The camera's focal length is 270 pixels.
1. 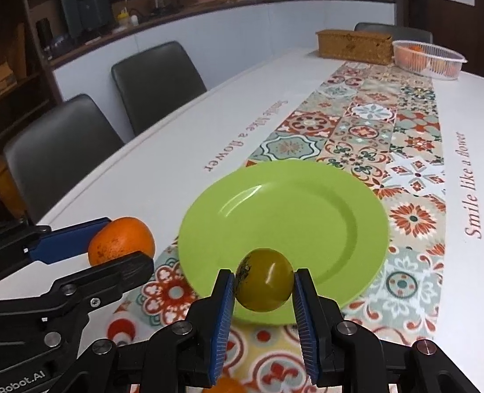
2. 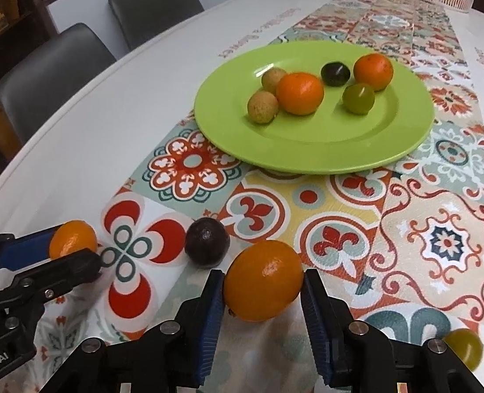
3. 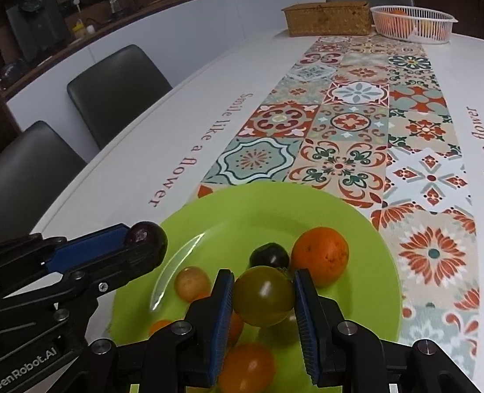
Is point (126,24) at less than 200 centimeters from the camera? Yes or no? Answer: Yes.
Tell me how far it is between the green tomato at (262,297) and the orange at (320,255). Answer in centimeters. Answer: About 7.2 centimeters.
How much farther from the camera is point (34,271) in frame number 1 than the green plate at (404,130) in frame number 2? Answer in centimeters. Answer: 13.6 centimeters.
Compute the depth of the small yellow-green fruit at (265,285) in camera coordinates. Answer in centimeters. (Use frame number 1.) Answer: About 10.8 centimeters.
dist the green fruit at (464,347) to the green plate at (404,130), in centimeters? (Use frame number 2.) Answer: About 15.8 centimeters.
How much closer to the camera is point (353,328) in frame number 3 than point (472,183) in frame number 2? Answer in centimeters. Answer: 8.2 centimeters.
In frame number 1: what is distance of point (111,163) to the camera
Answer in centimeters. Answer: About 49.5 centimeters.
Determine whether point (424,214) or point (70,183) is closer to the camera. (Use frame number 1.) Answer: Point (424,214).
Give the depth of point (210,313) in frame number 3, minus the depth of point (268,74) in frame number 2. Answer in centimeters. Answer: -14.7 centimeters.
